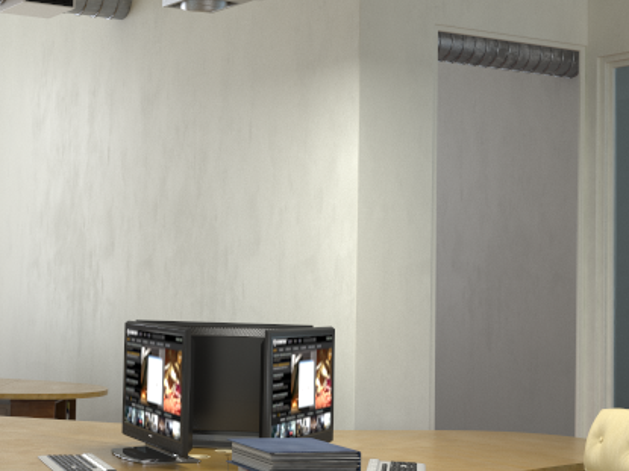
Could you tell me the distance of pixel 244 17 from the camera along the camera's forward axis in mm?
8702

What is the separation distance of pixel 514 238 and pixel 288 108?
557 centimetres

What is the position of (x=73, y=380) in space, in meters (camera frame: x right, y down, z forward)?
(-1.91, 1.16, 10.57)

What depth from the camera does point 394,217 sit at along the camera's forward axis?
25.7ft

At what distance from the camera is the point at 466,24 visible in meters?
8.17

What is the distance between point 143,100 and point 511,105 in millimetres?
4842

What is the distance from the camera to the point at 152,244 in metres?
9.60

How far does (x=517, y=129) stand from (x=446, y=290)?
1.86 metres

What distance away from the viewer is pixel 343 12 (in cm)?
784

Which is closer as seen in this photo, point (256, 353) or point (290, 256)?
point (256, 353)

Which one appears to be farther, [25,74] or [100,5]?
[25,74]

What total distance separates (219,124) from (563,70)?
479 centimetres

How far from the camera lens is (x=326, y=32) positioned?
26.1 feet

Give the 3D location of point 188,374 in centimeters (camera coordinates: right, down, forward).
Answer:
(-49, 54, 525)

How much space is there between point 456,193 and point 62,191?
15.5 feet

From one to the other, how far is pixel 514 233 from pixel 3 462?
878cm

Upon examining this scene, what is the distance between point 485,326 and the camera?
44.8 ft

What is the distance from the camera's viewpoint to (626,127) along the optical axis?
8.57 meters

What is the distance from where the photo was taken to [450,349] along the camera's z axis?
14.1 metres

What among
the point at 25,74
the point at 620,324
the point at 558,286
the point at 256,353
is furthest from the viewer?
the point at 558,286

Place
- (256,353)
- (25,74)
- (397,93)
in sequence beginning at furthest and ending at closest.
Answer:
(25,74), (397,93), (256,353)

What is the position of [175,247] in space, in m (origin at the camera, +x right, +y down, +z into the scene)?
(-0.97, 0.08, 9.33)

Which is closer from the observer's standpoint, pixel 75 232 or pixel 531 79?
pixel 75 232
